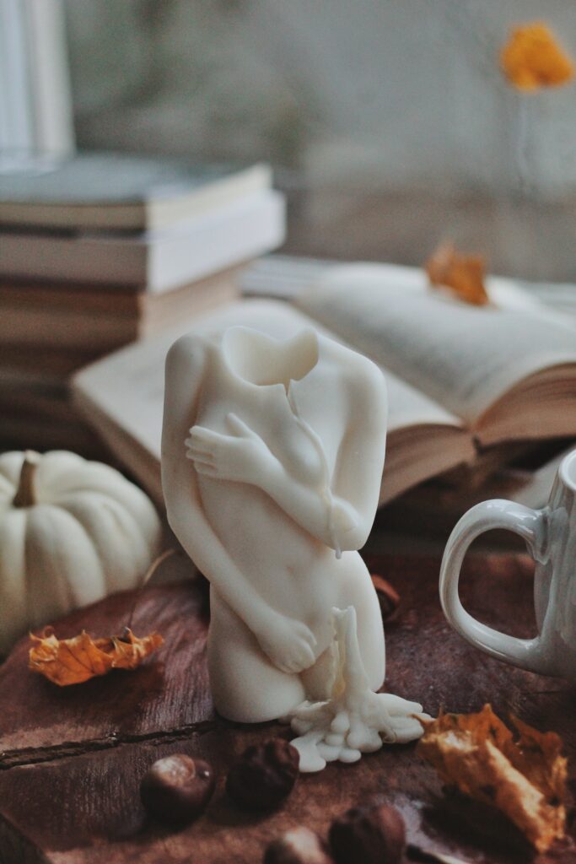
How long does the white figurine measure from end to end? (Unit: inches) 4.1 in
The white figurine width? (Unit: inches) 2.3 in
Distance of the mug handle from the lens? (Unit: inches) 17.6 in
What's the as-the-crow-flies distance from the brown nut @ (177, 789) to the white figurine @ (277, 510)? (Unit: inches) 3.1 in
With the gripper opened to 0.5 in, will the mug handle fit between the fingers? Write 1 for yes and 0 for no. 0
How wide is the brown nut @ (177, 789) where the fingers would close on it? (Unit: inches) 0.8 in
